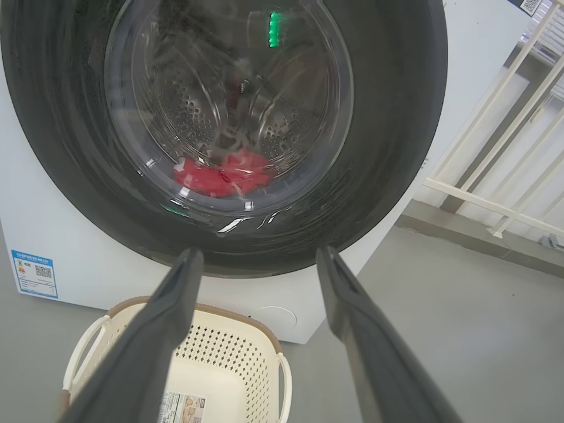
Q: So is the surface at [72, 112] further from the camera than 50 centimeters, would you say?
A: Nope.
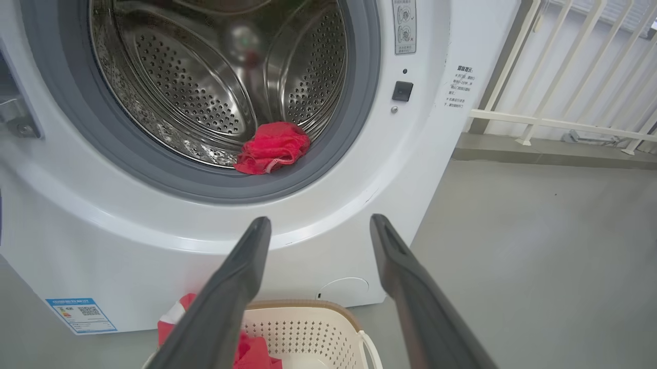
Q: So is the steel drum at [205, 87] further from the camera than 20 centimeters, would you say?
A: Yep.
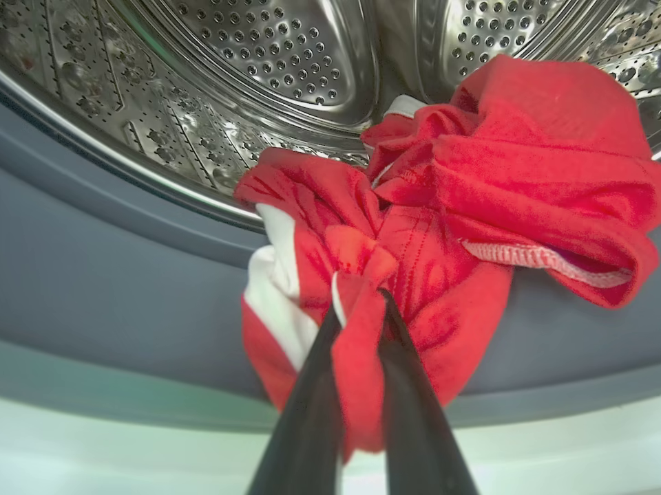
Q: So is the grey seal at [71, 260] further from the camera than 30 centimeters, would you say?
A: Nope.
